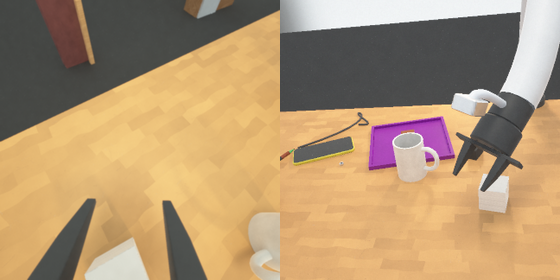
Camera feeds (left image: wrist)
Operator: What distance is the cube at pixel <118, 264> from the camera at, in m?
Robot: roughly 0.133 m
Operator: Checking: how far is the point at <224, 92> from my camera right now, in m?
Robot: roughly 0.306 m
Operator: For this image, is the camera closer to the point at <232, 48> or not, when compared with the point at <131, 175>? (yes/no)
Robot: no
Operator: Distance of the point at <34, 137> from the lens, in m?
Robot: roughly 0.230 m
Operator: State how much farther from the camera the point at <130, 52> is than the point at <198, 85>. Give it in m.
Robot: roughly 1.103 m
Operator: What is the depth value of the point at <247, 108>, in m?
Robot: roughly 0.292 m
